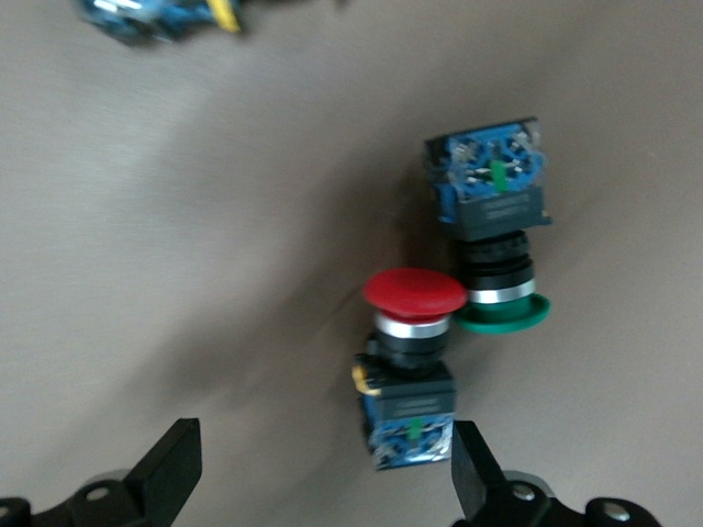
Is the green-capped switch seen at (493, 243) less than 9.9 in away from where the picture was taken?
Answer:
yep
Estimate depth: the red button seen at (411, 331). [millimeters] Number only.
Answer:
160
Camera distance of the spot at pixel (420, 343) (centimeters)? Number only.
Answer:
16.1
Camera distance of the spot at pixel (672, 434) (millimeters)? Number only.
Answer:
249
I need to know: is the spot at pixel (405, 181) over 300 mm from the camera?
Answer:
nope
